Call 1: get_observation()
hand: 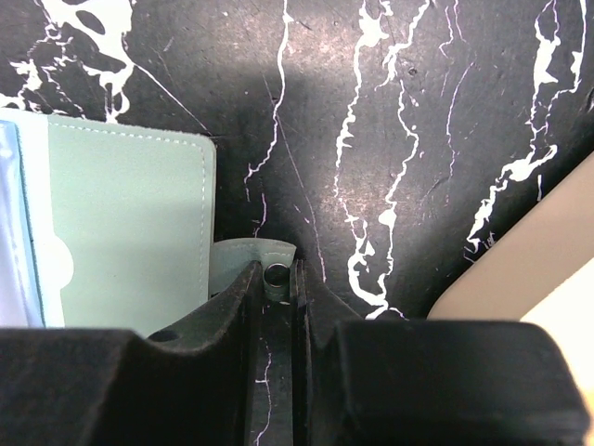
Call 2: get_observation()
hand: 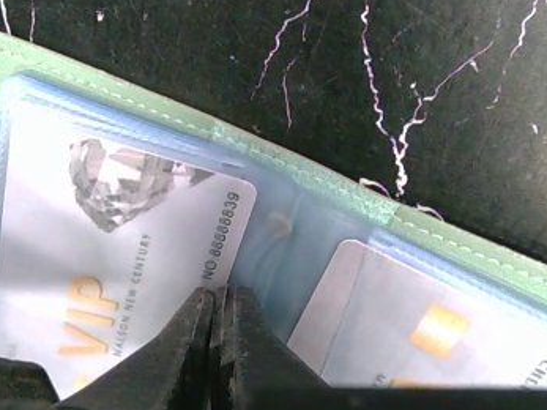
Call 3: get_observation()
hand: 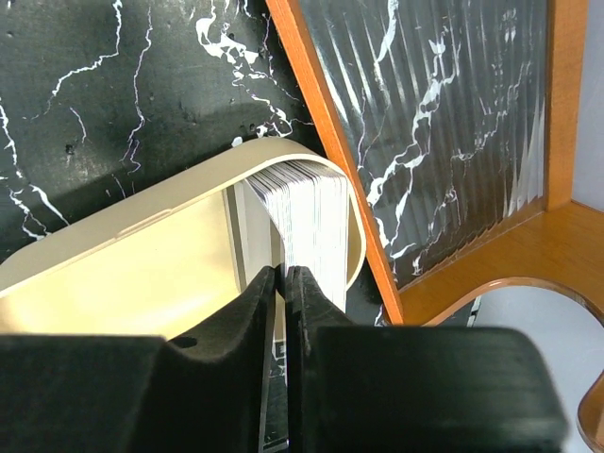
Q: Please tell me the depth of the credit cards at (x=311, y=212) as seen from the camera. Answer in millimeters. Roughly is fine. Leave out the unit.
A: 162
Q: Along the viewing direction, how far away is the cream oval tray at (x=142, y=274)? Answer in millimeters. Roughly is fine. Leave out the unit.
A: 208
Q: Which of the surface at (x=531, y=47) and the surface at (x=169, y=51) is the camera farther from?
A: surface at (x=531, y=47)
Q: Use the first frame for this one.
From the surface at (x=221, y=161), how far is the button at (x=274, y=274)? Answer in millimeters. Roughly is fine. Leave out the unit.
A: 49
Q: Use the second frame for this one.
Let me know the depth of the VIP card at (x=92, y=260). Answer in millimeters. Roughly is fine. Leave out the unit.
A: 147
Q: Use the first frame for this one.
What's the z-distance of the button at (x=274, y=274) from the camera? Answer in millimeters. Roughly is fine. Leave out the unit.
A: 147
